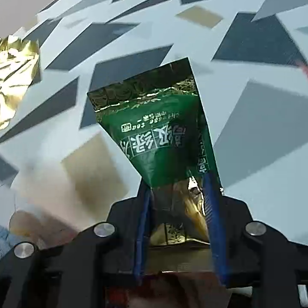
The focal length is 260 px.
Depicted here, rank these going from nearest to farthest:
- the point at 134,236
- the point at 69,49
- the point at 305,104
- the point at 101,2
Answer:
the point at 134,236
the point at 305,104
the point at 69,49
the point at 101,2

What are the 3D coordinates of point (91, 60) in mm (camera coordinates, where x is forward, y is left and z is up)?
(366, 95, 135)

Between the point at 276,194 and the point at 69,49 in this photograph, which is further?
the point at 69,49

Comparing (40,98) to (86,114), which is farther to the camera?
(40,98)

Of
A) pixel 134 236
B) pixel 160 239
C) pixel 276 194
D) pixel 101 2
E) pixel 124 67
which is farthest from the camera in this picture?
pixel 101 2

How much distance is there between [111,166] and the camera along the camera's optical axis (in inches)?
9.51

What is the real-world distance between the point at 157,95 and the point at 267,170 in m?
0.122

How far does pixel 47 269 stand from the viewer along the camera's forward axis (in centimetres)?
7.3

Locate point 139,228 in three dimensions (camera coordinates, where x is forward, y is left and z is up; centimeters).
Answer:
(8.8, 0.5, -2.6)

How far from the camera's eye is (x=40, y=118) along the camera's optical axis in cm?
31.5

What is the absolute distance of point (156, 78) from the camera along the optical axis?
0.123 meters

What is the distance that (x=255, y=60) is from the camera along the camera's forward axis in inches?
10.90

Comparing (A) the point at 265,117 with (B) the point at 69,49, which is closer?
(A) the point at 265,117

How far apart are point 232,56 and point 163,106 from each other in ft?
0.700

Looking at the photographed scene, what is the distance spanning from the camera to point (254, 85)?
0.254 m

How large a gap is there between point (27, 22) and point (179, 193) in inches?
26.65

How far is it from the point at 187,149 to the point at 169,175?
0.015 meters

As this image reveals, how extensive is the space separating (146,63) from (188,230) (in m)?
0.260

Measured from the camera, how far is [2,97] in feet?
0.479

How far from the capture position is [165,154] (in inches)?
4.81

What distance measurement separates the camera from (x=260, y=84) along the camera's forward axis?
0.253 meters

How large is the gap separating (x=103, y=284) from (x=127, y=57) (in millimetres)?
325

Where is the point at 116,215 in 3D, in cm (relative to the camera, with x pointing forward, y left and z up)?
(9.6, 1.4, -2.3)
